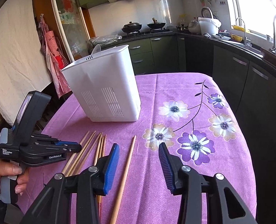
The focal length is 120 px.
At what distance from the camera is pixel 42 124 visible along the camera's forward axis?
5.595 ft

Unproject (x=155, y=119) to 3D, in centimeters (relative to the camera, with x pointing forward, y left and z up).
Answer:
(25.6, -3.9, -1.7)

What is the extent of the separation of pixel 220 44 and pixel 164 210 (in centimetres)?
100.3

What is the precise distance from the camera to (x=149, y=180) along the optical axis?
0.16 metres

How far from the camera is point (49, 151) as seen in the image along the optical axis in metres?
0.13

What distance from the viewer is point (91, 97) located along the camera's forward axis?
0.765 feet

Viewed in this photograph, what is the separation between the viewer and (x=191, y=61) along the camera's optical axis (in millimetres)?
1235

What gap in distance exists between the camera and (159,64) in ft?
5.61

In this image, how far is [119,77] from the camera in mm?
191

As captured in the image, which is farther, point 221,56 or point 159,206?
point 221,56

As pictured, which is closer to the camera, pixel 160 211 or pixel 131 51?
pixel 160 211

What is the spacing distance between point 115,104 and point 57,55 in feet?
3.92

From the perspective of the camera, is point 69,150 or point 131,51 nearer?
point 69,150

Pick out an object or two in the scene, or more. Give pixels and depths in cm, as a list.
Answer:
- apron [52,57]: 89.2 cm
- holder [104,88]: 21.2 cm
- lone chopstick [124,180]: 16.5 cm
- table [205,88]: 31.2 cm

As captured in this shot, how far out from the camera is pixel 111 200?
0.468 feet

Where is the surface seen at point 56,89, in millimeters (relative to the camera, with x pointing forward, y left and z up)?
(1049, 881, 262)

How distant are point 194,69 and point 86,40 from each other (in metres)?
1.58

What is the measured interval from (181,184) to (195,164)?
0.403 feet
